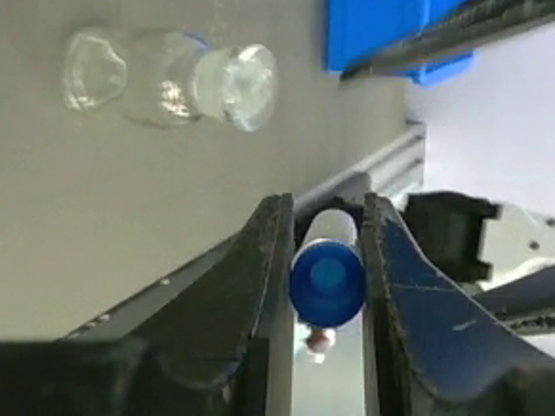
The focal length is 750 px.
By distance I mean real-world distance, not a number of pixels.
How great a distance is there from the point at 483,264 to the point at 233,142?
0.209m

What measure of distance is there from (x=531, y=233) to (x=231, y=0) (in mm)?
276

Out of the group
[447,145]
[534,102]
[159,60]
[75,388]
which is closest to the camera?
[75,388]

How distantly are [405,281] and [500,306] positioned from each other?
0.325 feet

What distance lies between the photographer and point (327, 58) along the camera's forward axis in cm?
60.9

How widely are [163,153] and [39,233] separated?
9.8 cm

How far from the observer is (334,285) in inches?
4.36

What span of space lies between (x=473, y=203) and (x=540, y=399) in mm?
549

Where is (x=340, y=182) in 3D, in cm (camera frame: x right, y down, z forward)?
(5.8, -2.4, 67.9)

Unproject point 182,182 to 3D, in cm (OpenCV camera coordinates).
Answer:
(-5.6, -1.6, 44.6)

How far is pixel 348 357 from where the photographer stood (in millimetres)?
761

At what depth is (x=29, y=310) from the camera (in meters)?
0.350

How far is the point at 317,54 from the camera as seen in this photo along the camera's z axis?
59.4 centimetres

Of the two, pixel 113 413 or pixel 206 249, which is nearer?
pixel 113 413

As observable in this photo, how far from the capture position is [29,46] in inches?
12.58

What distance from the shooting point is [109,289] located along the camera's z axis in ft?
1.311

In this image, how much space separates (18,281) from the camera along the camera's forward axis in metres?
0.340

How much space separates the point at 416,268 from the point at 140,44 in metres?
0.268

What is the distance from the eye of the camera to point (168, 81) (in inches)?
12.69

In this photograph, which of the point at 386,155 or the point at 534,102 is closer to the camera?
the point at 386,155

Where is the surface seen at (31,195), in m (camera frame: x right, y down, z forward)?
(-0.108, -0.006, 0.337)

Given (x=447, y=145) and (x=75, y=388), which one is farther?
(x=447, y=145)

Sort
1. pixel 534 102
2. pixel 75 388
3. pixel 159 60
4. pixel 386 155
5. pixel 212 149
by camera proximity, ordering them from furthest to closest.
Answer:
pixel 534 102 > pixel 386 155 > pixel 212 149 > pixel 159 60 > pixel 75 388
